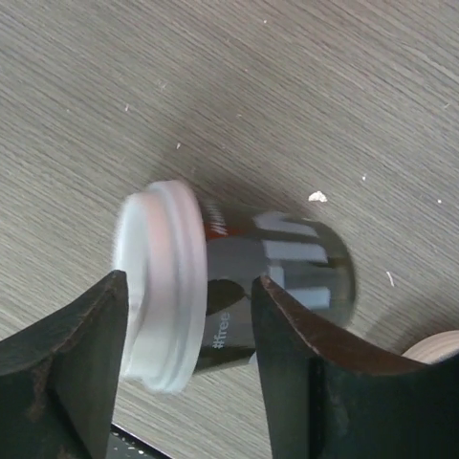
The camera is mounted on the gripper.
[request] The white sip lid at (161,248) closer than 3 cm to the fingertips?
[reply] Yes.
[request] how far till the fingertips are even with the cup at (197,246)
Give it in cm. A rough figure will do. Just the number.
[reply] 1
